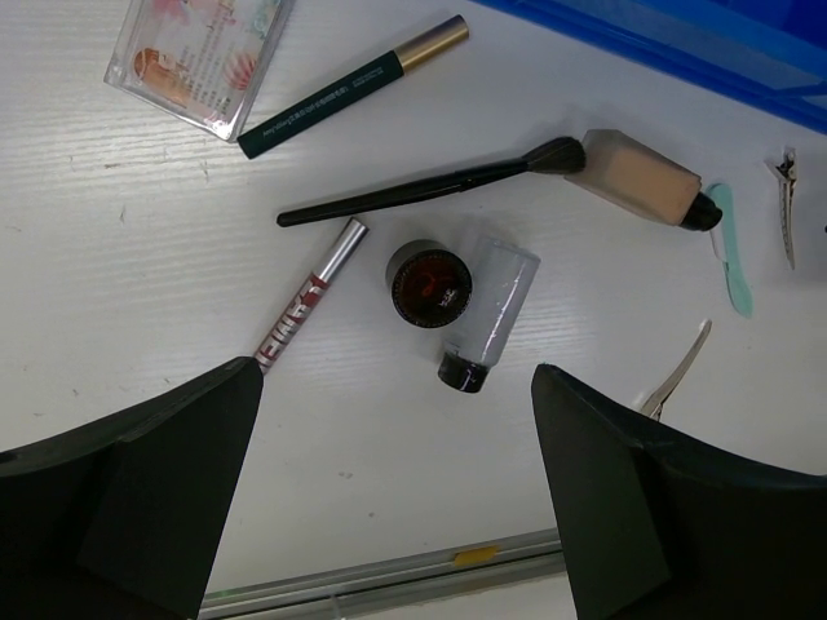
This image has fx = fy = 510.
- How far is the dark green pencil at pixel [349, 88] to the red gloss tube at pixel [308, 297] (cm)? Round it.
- About 11 centimeters
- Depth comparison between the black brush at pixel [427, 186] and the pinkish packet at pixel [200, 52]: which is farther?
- The black brush
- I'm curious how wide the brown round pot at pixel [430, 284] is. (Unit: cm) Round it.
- About 5 centimeters
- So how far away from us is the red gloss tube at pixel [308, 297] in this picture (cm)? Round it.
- About 29 centimeters
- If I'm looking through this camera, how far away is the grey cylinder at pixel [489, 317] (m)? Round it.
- About 0.29 meters
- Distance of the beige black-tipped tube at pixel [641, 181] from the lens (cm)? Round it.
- About 28 centimeters
